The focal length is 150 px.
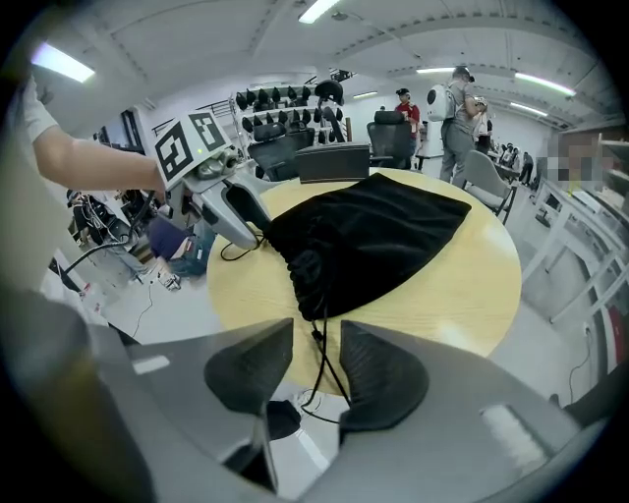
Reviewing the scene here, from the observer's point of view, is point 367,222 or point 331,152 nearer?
point 367,222

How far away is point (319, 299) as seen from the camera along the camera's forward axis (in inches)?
5.10

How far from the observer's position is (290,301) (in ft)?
0.464

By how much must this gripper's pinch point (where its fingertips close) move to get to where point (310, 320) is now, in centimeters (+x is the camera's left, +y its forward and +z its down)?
(0.0, 1.5, 1.1)

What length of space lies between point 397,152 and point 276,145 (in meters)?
1.338

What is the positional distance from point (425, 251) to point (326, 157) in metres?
0.333

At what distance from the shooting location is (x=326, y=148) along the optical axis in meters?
0.341

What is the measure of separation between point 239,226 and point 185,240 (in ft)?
3.867

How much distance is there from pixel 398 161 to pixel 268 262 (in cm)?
191.2

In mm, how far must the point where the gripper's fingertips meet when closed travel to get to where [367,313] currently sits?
52

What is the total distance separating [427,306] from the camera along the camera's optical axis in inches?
4.46

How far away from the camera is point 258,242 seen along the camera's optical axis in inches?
7.72

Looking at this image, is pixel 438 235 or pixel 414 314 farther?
pixel 438 235

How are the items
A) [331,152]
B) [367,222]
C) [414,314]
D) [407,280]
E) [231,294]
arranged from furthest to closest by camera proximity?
[331,152] > [367,222] > [231,294] > [407,280] > [414,314]

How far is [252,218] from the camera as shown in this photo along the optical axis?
0.233 meters

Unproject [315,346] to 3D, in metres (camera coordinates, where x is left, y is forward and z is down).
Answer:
(0.002, 0.115, 0.086)

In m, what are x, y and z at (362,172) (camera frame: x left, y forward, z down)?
(-0.116, 0.356, -0.198)

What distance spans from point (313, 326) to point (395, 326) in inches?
2.88

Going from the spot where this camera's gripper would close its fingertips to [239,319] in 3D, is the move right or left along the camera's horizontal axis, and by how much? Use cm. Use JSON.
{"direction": "left", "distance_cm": 7.4}

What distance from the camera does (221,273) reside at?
189 millimetres

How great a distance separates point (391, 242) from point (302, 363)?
153mm

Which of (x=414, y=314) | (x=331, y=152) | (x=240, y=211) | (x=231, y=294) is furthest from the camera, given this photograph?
(x=331, y=152)

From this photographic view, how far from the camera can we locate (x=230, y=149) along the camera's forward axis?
171 mm

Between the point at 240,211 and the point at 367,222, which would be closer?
the point at 367,222

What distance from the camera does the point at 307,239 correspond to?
187 millimetres

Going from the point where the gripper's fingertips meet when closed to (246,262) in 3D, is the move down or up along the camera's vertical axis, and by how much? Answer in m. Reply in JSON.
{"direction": "up", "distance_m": 0.032}

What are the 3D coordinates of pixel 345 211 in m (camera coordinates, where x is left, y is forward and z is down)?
(-0.043, 0.225, -0.056)
